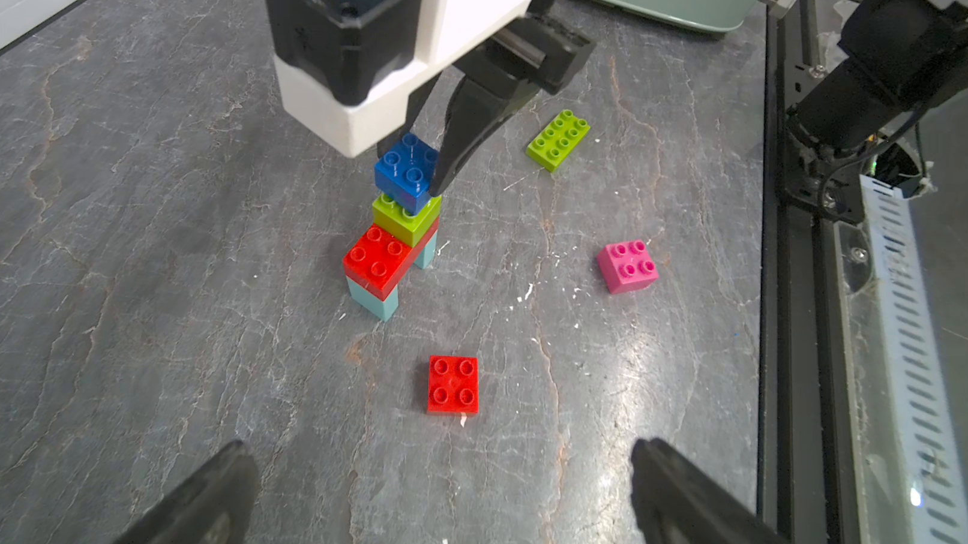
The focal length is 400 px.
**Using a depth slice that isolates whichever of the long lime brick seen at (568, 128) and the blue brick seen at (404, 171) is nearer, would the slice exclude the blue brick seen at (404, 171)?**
no

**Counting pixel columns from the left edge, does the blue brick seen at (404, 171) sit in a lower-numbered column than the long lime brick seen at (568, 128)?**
yes

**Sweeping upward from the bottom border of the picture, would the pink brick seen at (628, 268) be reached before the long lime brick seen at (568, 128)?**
yes

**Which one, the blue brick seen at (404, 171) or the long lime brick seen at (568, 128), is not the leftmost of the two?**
the long lime brick

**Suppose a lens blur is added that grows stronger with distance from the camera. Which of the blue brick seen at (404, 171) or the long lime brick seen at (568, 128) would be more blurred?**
the long lime brick

